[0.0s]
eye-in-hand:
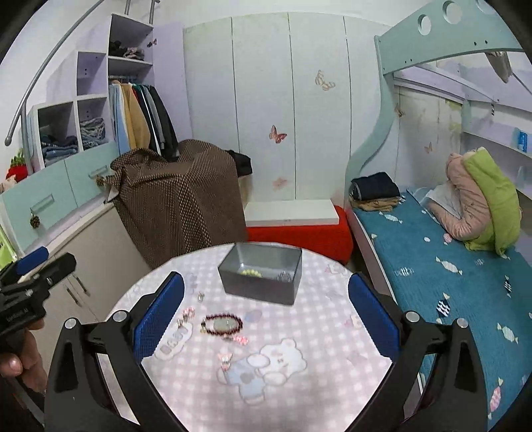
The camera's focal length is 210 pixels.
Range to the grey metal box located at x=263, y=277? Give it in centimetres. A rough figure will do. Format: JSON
{"answer_cm": 34}
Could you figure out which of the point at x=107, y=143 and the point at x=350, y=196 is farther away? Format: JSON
{"answer": "point at x=350, y=196"}
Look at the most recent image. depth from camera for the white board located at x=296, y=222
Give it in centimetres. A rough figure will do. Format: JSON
{"answer_cm": 129}
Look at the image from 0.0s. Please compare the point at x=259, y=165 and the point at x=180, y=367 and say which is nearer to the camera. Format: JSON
{"answer": "point at x=180, y=367"}
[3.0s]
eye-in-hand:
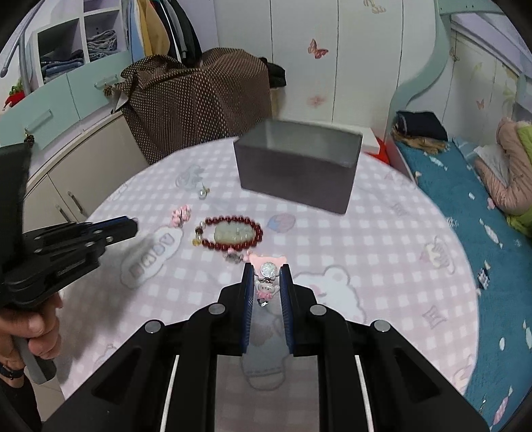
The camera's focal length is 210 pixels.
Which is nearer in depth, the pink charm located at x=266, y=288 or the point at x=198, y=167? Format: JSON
{"answer": "pink charm located at x=266, y=288"}
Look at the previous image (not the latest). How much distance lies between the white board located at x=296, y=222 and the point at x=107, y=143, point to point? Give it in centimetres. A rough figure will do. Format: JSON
{"answer_cm": 121}
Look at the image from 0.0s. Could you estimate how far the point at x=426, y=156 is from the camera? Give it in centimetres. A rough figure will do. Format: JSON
{"answer_cm": 121}
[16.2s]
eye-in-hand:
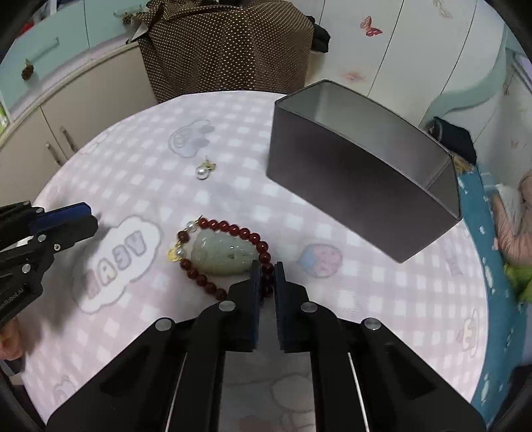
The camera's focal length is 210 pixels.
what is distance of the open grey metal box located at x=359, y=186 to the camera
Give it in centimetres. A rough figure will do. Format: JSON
{"answer_cm": 12}
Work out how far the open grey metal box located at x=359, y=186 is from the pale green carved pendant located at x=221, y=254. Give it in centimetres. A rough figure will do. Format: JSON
{"answer_cm": 10}
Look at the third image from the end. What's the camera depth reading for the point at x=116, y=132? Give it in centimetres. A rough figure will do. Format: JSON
{"answer_cm": 84}
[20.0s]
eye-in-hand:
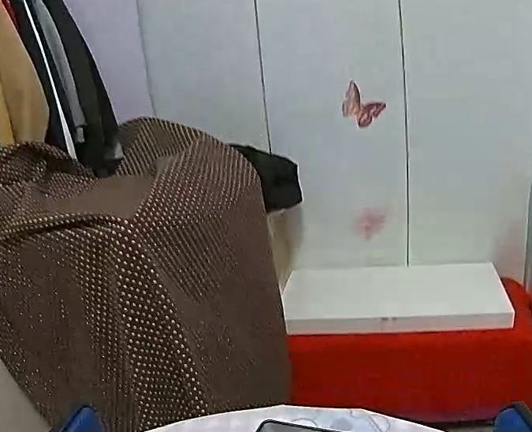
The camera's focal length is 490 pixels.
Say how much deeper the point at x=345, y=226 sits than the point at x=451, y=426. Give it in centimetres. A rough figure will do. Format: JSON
{"answer_cm": 23}
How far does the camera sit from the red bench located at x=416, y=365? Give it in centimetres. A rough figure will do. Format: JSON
{"answer_cm": 116}
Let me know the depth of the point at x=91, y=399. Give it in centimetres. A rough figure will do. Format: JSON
{"answer_cm": 89}
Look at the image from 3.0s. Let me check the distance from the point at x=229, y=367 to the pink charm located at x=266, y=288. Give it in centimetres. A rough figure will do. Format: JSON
{"answer_cm": 8}
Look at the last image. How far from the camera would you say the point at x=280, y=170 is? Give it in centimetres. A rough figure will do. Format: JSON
{"answer_cm": 128}
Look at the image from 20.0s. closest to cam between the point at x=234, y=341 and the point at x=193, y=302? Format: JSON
{"answer": "point at x=193, y=302"}
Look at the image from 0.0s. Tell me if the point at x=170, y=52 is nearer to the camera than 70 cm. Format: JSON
{"answer": false}
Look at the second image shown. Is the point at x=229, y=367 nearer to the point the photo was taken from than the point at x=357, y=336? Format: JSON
{"answer": false}
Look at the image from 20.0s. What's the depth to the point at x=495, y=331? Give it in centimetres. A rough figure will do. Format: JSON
{"answer_cm": 111}
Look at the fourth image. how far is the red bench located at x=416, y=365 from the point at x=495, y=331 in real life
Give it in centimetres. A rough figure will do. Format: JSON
{"answer_cm": 23}
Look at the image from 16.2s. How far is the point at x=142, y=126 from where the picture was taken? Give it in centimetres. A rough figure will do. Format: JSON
{"answer_cm": 21}
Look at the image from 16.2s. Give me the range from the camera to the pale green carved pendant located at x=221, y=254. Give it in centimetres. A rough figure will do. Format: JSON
{"answer_cm": 12}
